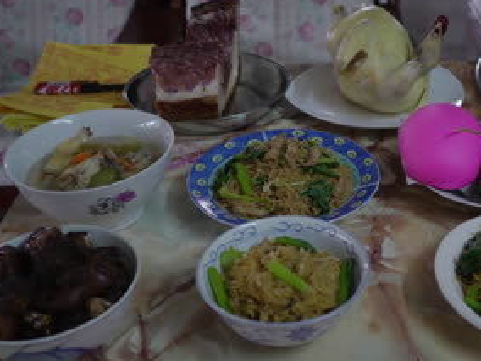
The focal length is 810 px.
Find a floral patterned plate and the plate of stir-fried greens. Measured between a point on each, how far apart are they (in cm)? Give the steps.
Floral patterned plate: pixel (315, 136), depth ≈ 105.6 cm
Plate of stir-fried greens: pixel (283, 177), depth ≈ 97.3 cm
Difference across the image ≈ 6.3 cm
Depth difference = 105.6 - 97.3 = 8.3 cm
Straight-line distance = √(difference across the image² + depth difference²) = √(6.3² + 8.3²) = 10.4 cm
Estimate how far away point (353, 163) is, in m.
1.011
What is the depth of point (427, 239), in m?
0.923
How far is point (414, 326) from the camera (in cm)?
81.4
